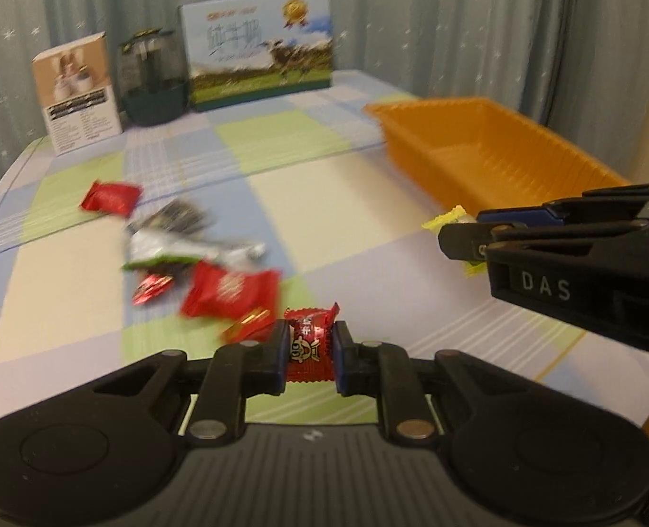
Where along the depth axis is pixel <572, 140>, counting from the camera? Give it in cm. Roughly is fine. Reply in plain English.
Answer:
About 102 cm.
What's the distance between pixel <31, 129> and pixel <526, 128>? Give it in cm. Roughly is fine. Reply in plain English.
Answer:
The distance is about 99 cm.
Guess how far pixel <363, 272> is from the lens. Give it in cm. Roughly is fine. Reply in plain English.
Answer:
Close to 29 cm.
